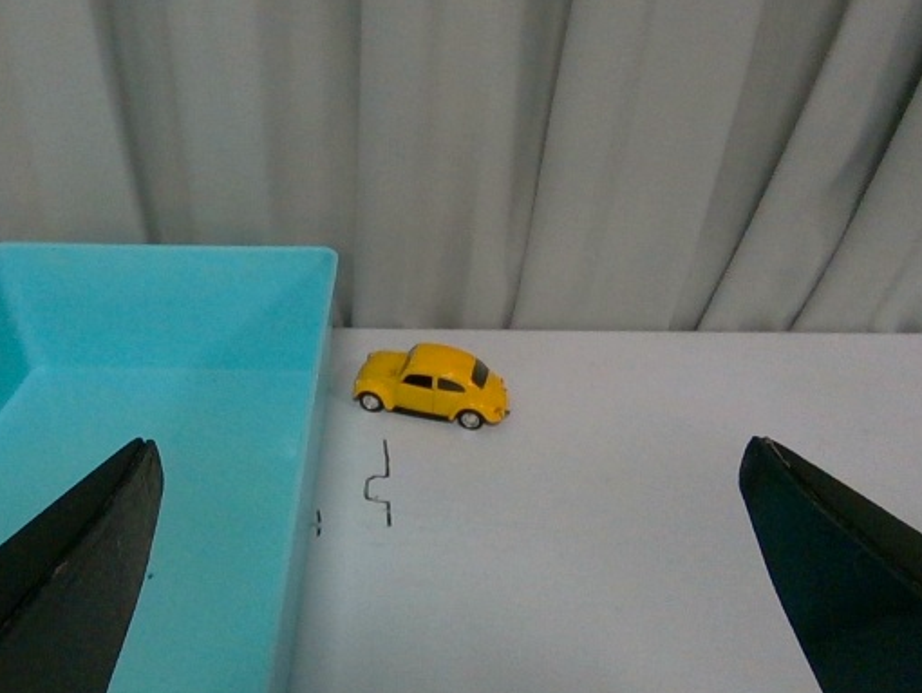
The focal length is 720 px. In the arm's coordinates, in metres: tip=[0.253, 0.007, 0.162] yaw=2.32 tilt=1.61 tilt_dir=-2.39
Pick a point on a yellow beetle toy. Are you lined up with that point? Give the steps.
Yellow beetle toy: pixel (431, 384)
Spot straight below the gripper: below the picture
Offset right in the picture ~ 0.031 m
Offset up in the picture ~ 0.312 m
Picture right, in the arm's axes = (cos(yaw), sin(yaw)) = (cos(2.32), sin(2.32)) = (-0.681, 0.732)
Picture up, in the arm's axes = (-sin(yaw), cos(yaw)) = (-0.732, -0.681)
Move = offset right * picture right + offset up * picture up = 0.031 * (-0.681, 0.732) + 0.312 * (-0.732, -0.681) = (-0.249, -0.190) m
Target = tip + move = (0.253, 0.007) + (-0.249, -0.190) = (0.004, -0.183) m
Length of the move = sqrt((-0.249)**2 + (-0.190)**2) = 0.313 m
Lined up (within 0.02 m)? 0.313 >= 0.02, so no
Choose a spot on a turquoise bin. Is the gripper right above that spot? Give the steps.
Turquoise bin: pixel (71, 427)
Spot straight below the gripper: below the picture
Offset right in the picture ~ -0.208 m
Offset up in the picture ~ 0.304 m
Picture right, in the arm's axes = (cos(yaw), sin(yaw)) = (cos(2.32), sin(2.32)) = (-0.681, 0.732)
Picture up, in the arm's axes = (-sin(yaw), cos(yaw)) = (-0.732, -0.681)
Move = offset right * picture right + offset up * picture up = -0.208 * (-0.681, 0.732) + 0.304 * (-0.732, -0.681) = (-0.081, -0.359) m
Target = tip + move = (0.253, 0.007) + (-0.081, -0.359) = (0.172, -0.352) m
Length of the move = sqrt((-0.081)**2 + (-0.359)**2) = 0.368 m
Lined up (within 0.02 m)? 0.368 >= 0.02, so no
